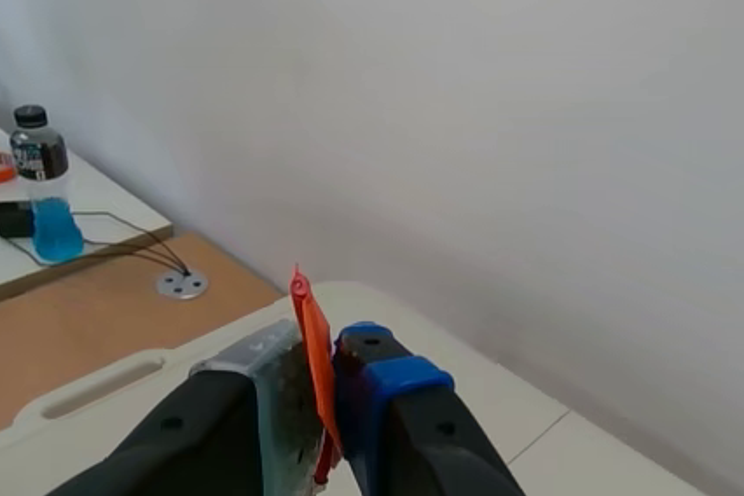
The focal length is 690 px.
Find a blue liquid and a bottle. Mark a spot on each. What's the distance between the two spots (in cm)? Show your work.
Blue liquid: pixel (58, 240), depth ≈ 102.2 cm
Bottle: pixel (39, 147), depth ≈ 91.5 cm
Offset in the image plane ≈ 11.4 cm
Depth offset = 102.2 - 91.5 = 10.7 cm
Distance = sqrt(offset in the image plane^2 + depth offset^2) = sqrt(11.4^2 + 10.7^2) = 15.6 cm
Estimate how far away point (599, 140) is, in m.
0.605
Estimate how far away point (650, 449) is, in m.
0.709
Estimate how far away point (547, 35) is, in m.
0.598
